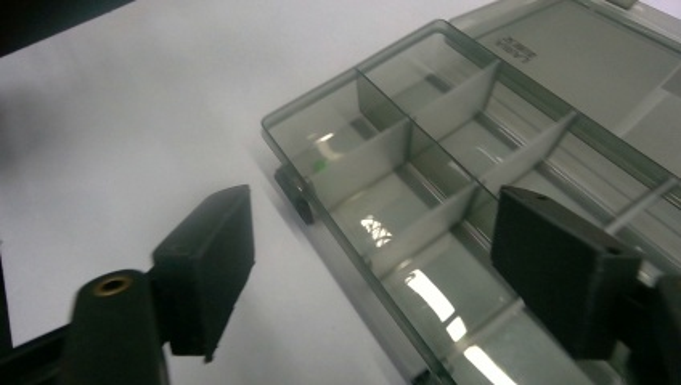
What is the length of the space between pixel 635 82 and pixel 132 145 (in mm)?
340

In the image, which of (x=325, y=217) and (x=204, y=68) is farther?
(x=204, y=68)

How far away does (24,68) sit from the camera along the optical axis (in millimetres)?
303

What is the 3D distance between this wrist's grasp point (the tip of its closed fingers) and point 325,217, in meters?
0.05

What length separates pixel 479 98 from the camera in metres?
0.21

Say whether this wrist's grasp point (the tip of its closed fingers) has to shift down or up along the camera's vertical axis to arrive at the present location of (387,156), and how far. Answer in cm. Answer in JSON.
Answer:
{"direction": "up", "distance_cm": 2.6}

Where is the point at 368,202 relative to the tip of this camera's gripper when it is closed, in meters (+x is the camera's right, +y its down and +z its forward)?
(0.008, 0.000, 0.091)

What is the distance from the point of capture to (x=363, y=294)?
179 mm

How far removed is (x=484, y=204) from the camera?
0.540ft

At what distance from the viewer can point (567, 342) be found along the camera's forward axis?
0.233 feet

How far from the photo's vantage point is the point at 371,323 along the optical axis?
0.565ft

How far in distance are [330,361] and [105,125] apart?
9.24 inches

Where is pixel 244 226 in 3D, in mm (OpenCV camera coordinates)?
(-25, 9, 93)

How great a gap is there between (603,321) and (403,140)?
135mm

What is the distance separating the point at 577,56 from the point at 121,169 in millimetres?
321

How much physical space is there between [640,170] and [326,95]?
0.16m

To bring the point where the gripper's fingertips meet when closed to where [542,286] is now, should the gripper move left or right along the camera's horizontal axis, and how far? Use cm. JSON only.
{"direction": "right", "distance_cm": 3.7}

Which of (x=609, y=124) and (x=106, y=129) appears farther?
(x=106, y=129)

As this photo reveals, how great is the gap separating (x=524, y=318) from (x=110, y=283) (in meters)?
0.17

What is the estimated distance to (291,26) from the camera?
0.29 m

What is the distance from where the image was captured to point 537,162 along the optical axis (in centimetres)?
19.5

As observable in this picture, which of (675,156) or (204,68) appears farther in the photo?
(204,68)

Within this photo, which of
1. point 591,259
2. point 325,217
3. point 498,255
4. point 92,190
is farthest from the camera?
point 92,190

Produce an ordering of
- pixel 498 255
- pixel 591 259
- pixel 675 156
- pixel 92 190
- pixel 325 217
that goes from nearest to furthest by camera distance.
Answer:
pixel 591 259 < pixel 498 255 < pixel 325 217 < pixel 675 156 < pixel 92 190

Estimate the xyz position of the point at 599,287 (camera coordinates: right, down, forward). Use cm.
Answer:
(4.9, 1.8, 6.5)

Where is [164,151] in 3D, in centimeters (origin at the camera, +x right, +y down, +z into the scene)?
(-12.1, -2.8, 24.1)

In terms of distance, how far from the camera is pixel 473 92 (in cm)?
19.6
